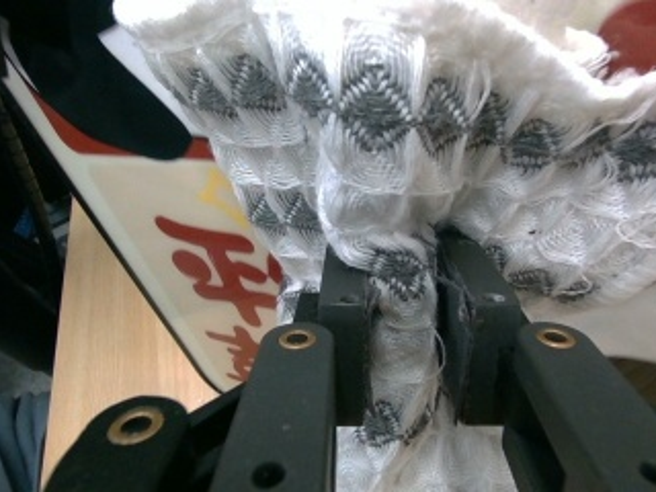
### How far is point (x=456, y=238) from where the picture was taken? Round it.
9 cm

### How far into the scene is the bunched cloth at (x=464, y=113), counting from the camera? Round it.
7 cm

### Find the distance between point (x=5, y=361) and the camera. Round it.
131 cm

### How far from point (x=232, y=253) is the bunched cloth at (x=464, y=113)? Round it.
10 cm

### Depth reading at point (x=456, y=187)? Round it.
8 cm

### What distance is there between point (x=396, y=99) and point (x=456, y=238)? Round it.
3 cm

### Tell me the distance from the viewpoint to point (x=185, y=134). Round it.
12 cm

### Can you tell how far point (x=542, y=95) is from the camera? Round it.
7 cm

